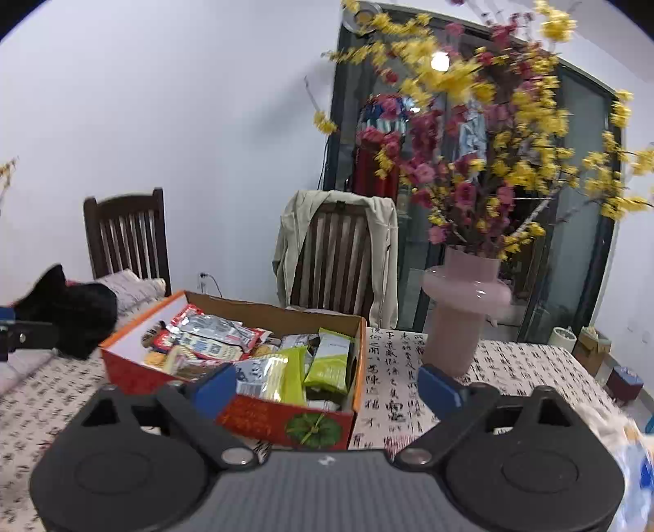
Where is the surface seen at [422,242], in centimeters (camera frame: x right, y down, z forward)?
(65.1, -36.8, 201.8)

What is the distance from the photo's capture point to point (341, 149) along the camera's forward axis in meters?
1.716

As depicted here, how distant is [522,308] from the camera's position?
7.732 ft

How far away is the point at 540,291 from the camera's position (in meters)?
1.886

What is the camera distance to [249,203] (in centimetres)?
174.7

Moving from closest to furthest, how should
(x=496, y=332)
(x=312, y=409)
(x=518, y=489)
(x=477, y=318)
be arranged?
(x=518, y=489) → (x=312, y=409) → (x=477, y=318) → (x=496, y=332)

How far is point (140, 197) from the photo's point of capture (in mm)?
948

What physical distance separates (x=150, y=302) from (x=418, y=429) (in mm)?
585

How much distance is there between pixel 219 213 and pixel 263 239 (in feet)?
1.062

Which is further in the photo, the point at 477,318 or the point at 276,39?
the point at 276,39

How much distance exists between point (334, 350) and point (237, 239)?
1559 millimetres

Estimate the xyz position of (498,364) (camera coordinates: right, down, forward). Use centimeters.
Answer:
(31.8, 12.9, 49.5)

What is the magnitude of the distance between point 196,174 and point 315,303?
88.1 centimetres

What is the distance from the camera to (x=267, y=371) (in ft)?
1.108

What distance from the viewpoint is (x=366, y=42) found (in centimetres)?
110.5

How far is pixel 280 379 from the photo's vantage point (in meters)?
0.341

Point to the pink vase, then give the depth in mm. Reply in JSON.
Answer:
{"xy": [461, 323], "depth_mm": 425}

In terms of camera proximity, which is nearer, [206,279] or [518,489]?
[518,489]
